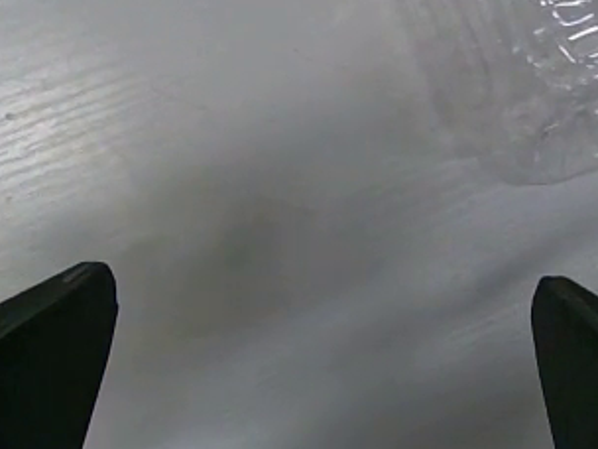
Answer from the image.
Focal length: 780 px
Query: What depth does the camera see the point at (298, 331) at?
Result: Maybe 0.217 meters.
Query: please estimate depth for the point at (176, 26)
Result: The camera is 0.205 meters from the point at (176, 26).
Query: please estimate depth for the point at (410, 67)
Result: 0.216 meters or so.
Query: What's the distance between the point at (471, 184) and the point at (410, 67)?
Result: About 0.038 meters.
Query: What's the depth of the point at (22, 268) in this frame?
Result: Looks like 0.204 meters.
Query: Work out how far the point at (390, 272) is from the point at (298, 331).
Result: I get 0.031 meters.
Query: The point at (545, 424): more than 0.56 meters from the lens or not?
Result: no
